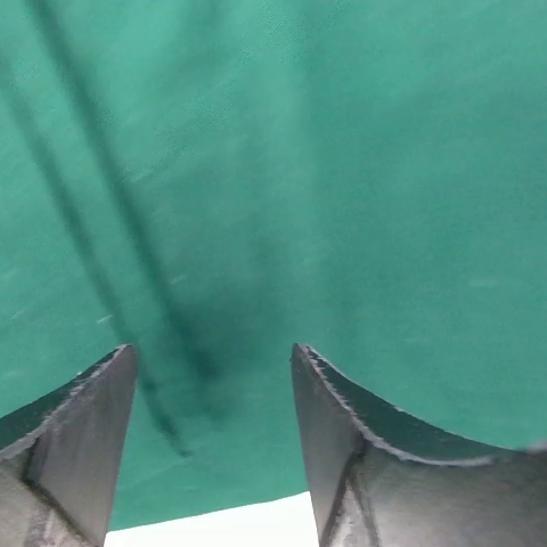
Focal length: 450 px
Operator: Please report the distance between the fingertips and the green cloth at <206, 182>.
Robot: 7.5 cm, roughly.
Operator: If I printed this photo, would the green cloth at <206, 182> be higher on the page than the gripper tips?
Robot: Yes.
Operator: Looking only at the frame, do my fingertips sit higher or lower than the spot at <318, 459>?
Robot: In the frame, the fingertips appear higher than the spot at <318, 459>.
